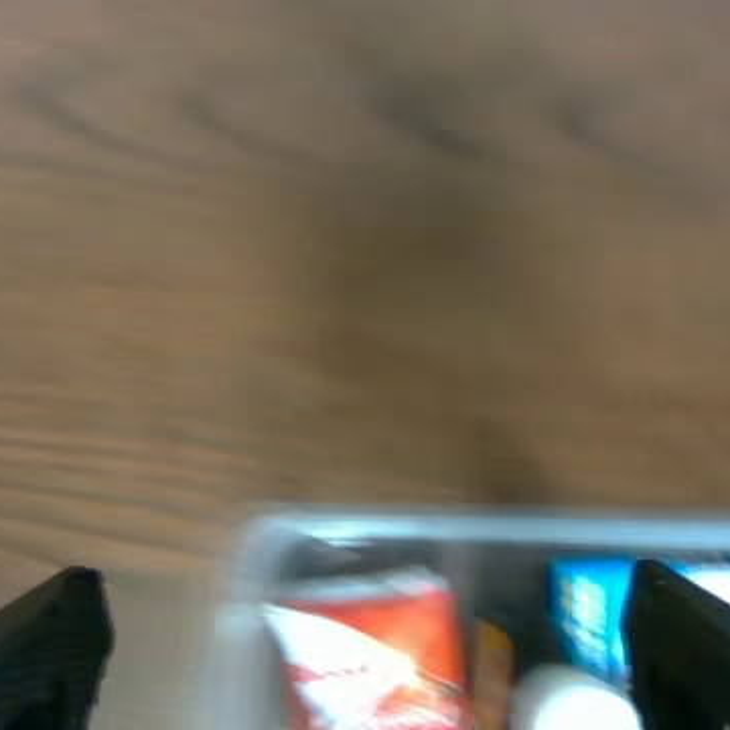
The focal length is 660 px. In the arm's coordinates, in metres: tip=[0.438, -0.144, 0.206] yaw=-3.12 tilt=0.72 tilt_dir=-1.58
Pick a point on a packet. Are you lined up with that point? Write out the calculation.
Packet: at (366, 627)
Where the gripper would land if it went straight down: (330, 559)
Error right in the image ≈ 0.014 m
Error up in the image ≈ -0.024 m
Image right, in the arm's axes = (cos(yaw), sin(yaw)) = (cos(-3.12), sin(-3.12)) = (-1.000, -0.022)
Image up, in the arm's axes = (-sin(yaw), cos(yaw)) = (0.022, -1.000)
Move = error right * image right + error up * image up = 0.014 * (-1.000, -0.022) + (-0.024) * (0.022, -1.000) = (-0.015, 0.024) m
Goal = tip + move = (0.438, -0.144) + (-0.015, 0.024) = (0.423, -0.120) m
Distance to move = sqrt((-0.015)^2 + 0.024^2) = 0.028 m
Lined up (within 0.02 m)? 0.028 >= 0.02, so no
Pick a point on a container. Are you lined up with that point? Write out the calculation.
Container: at (491, 548)
Where the gripper would land if it went straight down: (330, 559)
Error right in the image ≈ 0.075 m
Error up in the image ≈ 0.005 m
Image right, in the arm's axes = (cos(yaw), sin(yaw)) = (cos(-3.12), sin(-3.12)) = (-1.000, -0.022)
Image up, in the arm's axes = (-sin(yaw), cos(yaw)) = (0.022, -1.000)
Move = error right * image right + error up * image up = 0.075 * (-1.000, -0.022) + 0.005 * (0.022, -1.000) = (-0.075, -0.007) m
Goal = tip + move = (0.438, -0.144) + (-0.075, -0.007) = (0.363, -0.151) m
Distance to move = sqrt((-0.075)^2 + (-0.007)^2) = 0.075 m
Lined up (within 0.02 m)? 0.075 >= 0.02, so no
